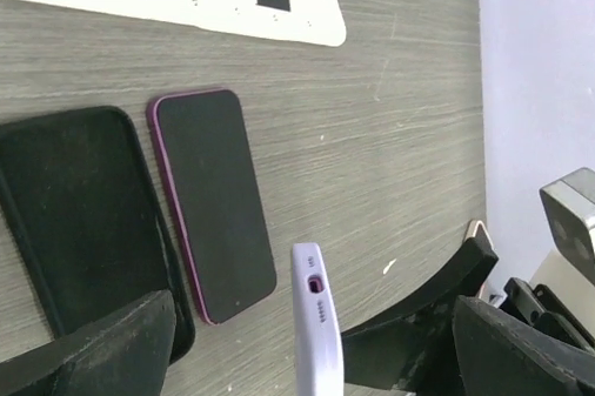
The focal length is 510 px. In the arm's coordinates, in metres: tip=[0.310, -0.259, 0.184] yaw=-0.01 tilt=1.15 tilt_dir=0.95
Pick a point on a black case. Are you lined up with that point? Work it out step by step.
Black case: pixel (39, 179)
Where the gripper would land if lowered vertically: (48, 274)
Gap right in the picture ≈ -0.003 m
Gap up in the picture ≈ 0.047 m
Picture right, in the arm's axes = (cos(yaw), sin(yaw)) = (cos(-0.01), sin(-0.01)) = (1.000, -0.010)
Picture up, in the arm's axes = (-sin(yaw), cos(yaw)) = (0.010, 1.000)
Move = gap right × picture right + gap up × picture up = -0.003 × (1.000, -0.010) + 0.047 × (0.010, 1.000) = (-0.003, 0.047) m
Target = tip + move = (0.310, -0.259) + (-0.003, 0.047) = (0.307, -0.212) m
Length of the move = √((-0.003)² + 0.047²) = 0.047 m
Lined up (within 0.02 m)? 0.047 ≥ 0.02, so no
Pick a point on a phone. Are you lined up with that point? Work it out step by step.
Phone: pixel (194, 118)
Where the gripper would land if lowered vertically: (48, 274)
Gap right in the picture ≈ 0.088 m
Gap up in the picture ≈ 0.092 m
Picture right, in the arm's axes = (cos(yaw), sin(yaw)) = (cos(-0.01), sin(-0.01)) = (1.000, -0.010)
Picture up, in the arm's axes = (-sin(yaw), cos(yaw)) = (0.010, 1.000)
Move = gap right × picture right + gap up × picture up = 0.088 × (1.000, -0.010) + 0.092 × (0.010, 1.000) = (0.089, 0.091) m
Target = tip + move = (0.310, -0.259) + (0.089, 0.091) = (0.399, -0.168) m
Length of the move = √(0.089² + 0.091²) = 0.127 m
Lined up (within 0.02 m)? 0.127 ≥ 0.02, so no
